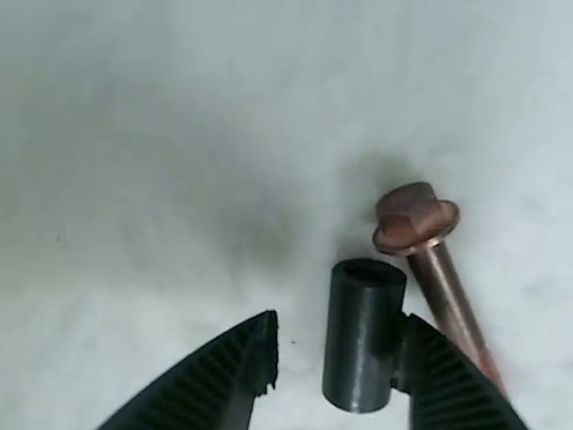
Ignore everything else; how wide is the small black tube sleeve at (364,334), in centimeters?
1.8 centimeters
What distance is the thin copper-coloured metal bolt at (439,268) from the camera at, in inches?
4.9 inches
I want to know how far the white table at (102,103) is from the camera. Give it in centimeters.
11.7 centimeters
